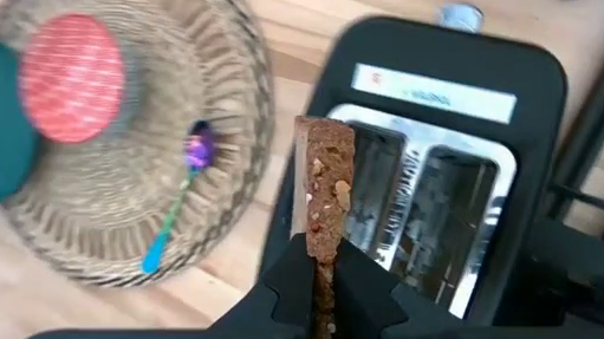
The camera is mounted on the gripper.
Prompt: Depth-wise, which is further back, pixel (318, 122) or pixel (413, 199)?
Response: Pixel (413, 199).

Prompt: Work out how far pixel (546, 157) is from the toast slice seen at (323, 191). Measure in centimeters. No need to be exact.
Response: 13 cm.

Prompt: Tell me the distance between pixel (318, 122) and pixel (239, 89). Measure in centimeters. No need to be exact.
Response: 29 cm.

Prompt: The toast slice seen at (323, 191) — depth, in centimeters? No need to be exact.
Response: 10 cm.

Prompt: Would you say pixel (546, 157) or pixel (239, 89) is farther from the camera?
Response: Pixel (239, 89).

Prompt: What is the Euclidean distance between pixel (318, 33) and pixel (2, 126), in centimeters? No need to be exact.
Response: 38 cm.

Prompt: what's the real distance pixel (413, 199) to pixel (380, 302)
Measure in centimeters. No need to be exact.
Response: 13 cm.

